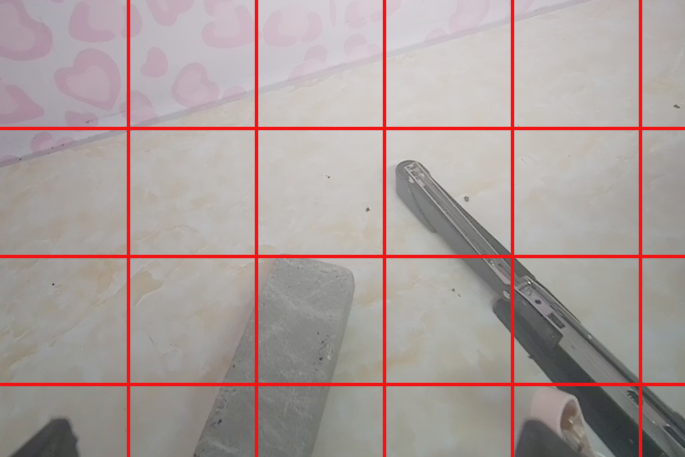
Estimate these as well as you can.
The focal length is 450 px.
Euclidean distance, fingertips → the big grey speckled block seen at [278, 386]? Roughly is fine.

214 millimetres

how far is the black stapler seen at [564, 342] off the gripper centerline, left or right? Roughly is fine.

right: 183 millimetres

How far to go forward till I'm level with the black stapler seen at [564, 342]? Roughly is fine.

161 millimetres

